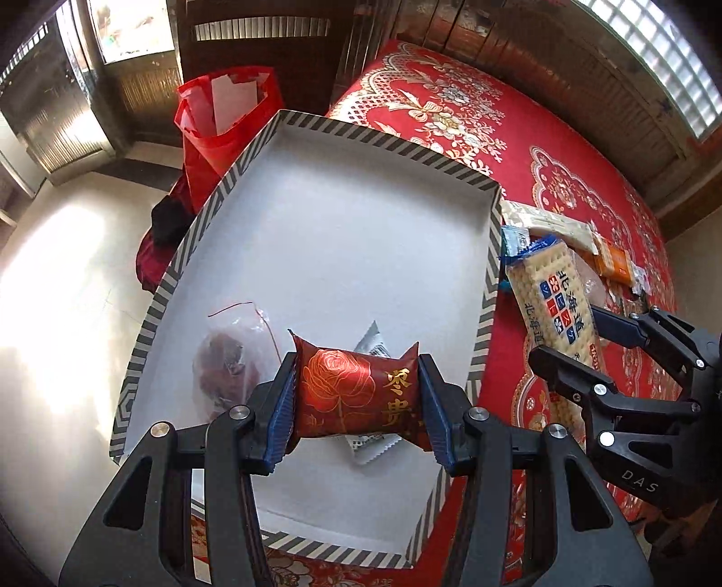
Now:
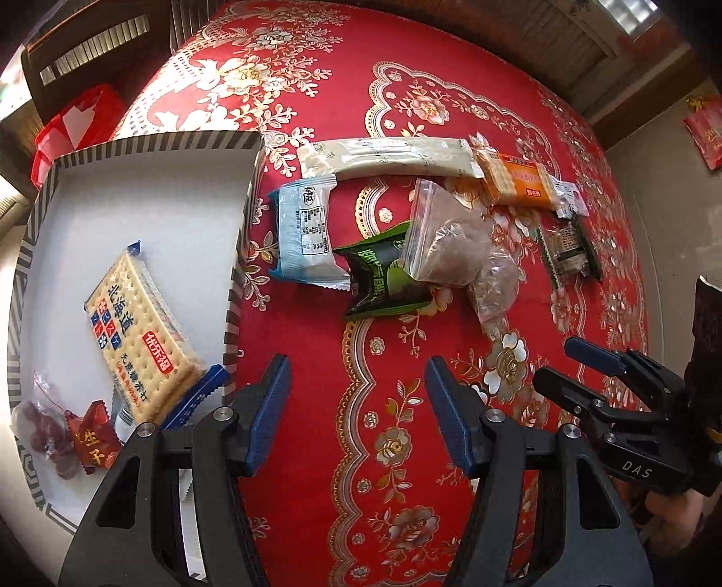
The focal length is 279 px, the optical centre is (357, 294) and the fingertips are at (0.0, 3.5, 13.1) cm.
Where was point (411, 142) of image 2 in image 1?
[562, 219]
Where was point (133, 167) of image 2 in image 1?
[362, 157]
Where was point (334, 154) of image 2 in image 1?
[525, 214]
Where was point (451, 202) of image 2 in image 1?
[587, 267]
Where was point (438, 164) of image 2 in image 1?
[578, 239]
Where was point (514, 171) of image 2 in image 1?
[613, 254]
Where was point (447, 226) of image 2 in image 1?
[590, 281]
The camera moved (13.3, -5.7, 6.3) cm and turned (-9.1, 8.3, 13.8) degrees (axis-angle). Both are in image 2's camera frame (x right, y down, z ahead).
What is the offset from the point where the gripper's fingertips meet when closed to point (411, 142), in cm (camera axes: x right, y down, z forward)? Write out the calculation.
Match in image 1: (562, 219)
Lens distortion: too large to triangulate
Estimated depth ≈ 20.9 cm
Right of the camera ≈ 4.6 cm
Down from the camera ≈ -13.0 cm
From the fingertips = (right, down, depth) - fingertips = (4.6, -13.0, 20.9) - (0.0, 3.5, 13.1) = (4.6, -16.5, 7.8) cm
Between the fingers? no
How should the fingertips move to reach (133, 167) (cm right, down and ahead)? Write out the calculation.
Match in image 1: (362, 157)
Lens distortion: too large to triangulate
Estimated depth ≈ 15.5 cm
Right of the camera ≈ -18.4 cm
Down from the camera ≈ -10.4 cm
From the fingertips = (right, down, depth) - fingertips = (-18.4, -10.4, 15.5) - (0.0, 3.5, 13.1) = (-18.4, -13.9, 2.4) cm
Between the fingers? no
